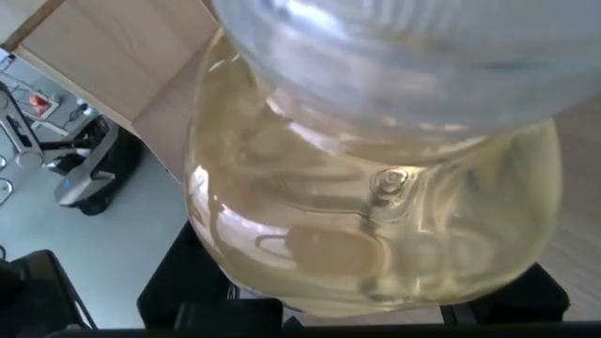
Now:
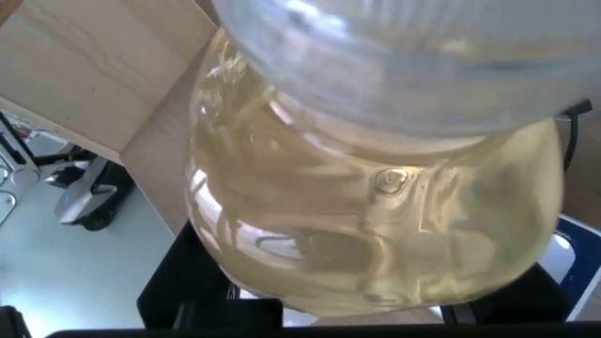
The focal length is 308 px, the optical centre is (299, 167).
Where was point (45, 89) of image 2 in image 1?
[79, 63]
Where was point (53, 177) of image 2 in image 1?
[55, 163]
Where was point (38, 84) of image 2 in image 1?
[74, 58]
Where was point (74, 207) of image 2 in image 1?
[74, 190]
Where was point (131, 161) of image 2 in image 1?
[143, 129]
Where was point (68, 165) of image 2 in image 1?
[70, 152]
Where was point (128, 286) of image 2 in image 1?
[120, 265]
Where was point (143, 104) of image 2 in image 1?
[154, 82]
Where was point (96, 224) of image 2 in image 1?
[92, 209]
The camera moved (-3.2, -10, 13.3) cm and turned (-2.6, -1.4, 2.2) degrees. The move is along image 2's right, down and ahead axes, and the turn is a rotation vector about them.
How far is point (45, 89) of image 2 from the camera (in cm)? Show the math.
In image 1: (79, 63)
Lens distortion: small
Corrected for the turn = (79, 63) rotated by (2.6, 1.4, -2.2) degrees = (83, 58)
Disparity in x = 83 - 45 = 38 px
Pixels from centre = 83 - 299 = -216 px
Depth = (focal length * move right - pixels from centre * move ahead) / disparity = (308 * (-3.2) - (-216) * 13.3) / 38 = (-985.6 - (-2872.8)) / 38 = 1887.2 / 38 = 49.7 cm
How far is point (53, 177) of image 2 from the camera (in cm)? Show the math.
In image 1: (55, 163)
Lens distortion: small
Corrected for the turn = (55, 163) rotated by (2.6, 1.4, -2.2) degrees = (67, 158)
Disparity in y = 158 - 177 = -19 px
Pixels from centre = 158 - 167 = -9 px
Depth = (focal length * move down - pixels from centre * move ahead) / disparity = (308 * (-10) - (-9) * 13.3) / (-19) = (-3080 - (-119.7)) / (-19) = -2960.3 / (-19) = 155.8 cm
